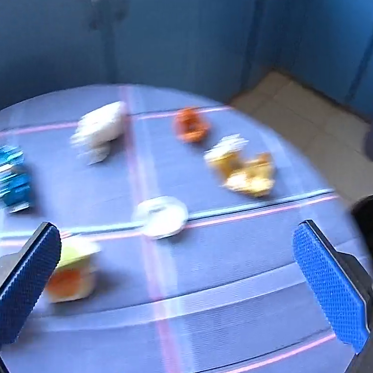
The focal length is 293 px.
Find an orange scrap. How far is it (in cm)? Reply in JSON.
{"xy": [192, 124], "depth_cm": 36.0}
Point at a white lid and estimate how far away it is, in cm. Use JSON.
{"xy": [162, 216], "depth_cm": 28.1}
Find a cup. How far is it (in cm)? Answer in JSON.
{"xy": [73, 272], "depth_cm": 21.8}
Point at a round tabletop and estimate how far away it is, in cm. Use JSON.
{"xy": [130, 317], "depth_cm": 21.6}
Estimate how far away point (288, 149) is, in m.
0.35
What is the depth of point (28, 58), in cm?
47.8
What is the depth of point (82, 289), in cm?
22.2
